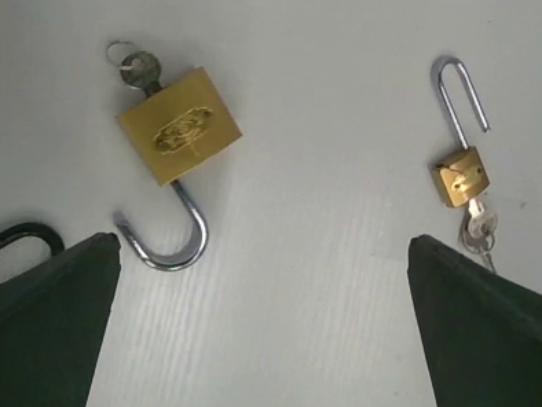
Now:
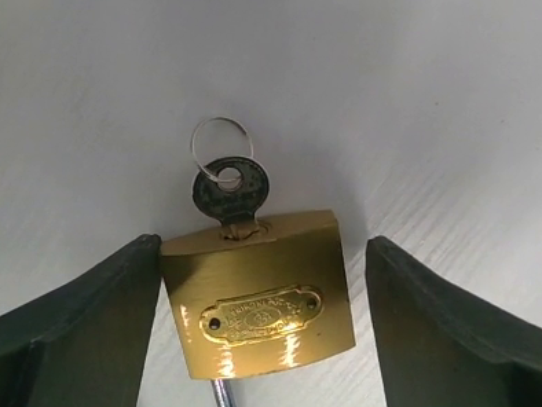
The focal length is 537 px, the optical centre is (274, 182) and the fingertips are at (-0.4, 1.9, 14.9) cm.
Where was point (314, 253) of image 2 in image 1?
[198, 88]
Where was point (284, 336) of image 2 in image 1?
[199, 137]
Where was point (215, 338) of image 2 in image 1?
[163, 152]
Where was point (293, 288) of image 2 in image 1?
[194, 108]
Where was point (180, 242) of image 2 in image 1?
[126, 112]
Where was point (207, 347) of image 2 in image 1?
[160, 159]
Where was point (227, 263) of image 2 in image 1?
[154, 106]
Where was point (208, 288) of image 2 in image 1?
[149, 123]
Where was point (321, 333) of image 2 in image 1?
[218, 129]
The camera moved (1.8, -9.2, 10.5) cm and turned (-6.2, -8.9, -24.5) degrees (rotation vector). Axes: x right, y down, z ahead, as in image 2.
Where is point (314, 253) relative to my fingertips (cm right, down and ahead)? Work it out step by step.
Same point in image 1: (198, 88)
Lens distortion: small
Corrected for the turn = (198, 88) rotated by (6.2, 8.9, 24.5) degrees = (338, 23)
Parallax in y = 23 - 253 = -230 px
Pixels from centre = 23 - 182 = -159 px
Depth = (focal length * move down - pixels from centre * move ahead) / parallax = (537 * (-9.2) - (-159) * 10.5) / (-230) = (-4940.4 - (-1669.5)) / (-230) = -3270.9 / (-230) = 14.2 cm
Right of the camera = (x - centre x) * depth / focal length = (314 - 274) * 14.2 / 537 = 1.1 cm
Down from the camera = (y - centre y) * depth / focal length = (253 - 182) * 14.2 / 537 = 1.9 cm
Offset = (right, down, depth) - fingertips = (1.1, 1.9, 14.2) - (-0.4, 1.9, 14.9) = (1.5, 0.0, -0.7) cm
Between the fingers? yes
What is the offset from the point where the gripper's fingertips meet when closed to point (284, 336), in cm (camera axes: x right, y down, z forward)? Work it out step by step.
Same point in image 1: (199, 137)
Lens distortion: small
Corrected for the turn = (199, 137) rotated by (6.2, 8.9, 24.5) degrees = (318, 70)
Parallax in y = 70 - 336 = -266 px
Pixels from centre = 70 - 182 = -112 px
Depth = (focal length * move down - pixels from centre * move ahead) / parallax = (537 * (-9.2) - (-112) * 10.5) / (-266) = (-4940.4 - (-1176)) / (-266) = -3764.4 / (-266) = 14.2 cm
Right of the camera = (x - centre x) * depth / focal length = (284 - 274) * 14.2 / 537 = 0.3 cm
Down from the camera = (y - centre y) * depth / focal length = (336 - 182) * 14.2 / 537 = 4.1 cm
Offset = (right, down, depth) - fingertips = (0.3, 4.1, 14.2) - (-0.4, 1.9, 14.9) = (0.7, 2.2, -0.7) cm
Between the fingers? yes
